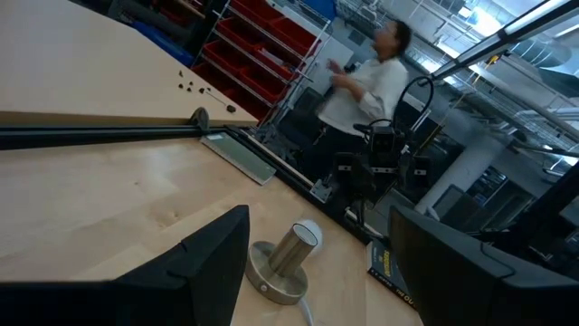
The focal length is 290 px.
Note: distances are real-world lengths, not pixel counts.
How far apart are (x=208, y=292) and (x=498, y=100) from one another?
5.093 meters

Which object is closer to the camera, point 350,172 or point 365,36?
point 350,172

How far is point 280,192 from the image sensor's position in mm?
677

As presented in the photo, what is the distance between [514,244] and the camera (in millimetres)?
658

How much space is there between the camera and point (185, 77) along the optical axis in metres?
1.044

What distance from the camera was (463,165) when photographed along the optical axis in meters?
4.582

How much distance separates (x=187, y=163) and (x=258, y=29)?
3.367 meters

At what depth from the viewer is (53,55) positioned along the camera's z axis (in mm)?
533

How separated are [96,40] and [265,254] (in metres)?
0.753

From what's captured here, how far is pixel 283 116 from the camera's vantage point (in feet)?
12.027

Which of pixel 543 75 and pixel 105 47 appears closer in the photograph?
pixel 105 47

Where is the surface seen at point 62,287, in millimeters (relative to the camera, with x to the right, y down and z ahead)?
(-27, 15, 35)

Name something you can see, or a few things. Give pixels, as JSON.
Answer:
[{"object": "person", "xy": [375, 77]}]

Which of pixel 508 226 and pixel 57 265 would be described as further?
pixel 508 226

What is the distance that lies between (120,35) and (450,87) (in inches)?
190.67

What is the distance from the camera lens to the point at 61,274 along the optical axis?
228mm

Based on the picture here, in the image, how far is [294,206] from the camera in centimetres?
66.4

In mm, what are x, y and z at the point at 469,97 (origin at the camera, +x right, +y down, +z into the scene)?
(2801, -1077, 4567)
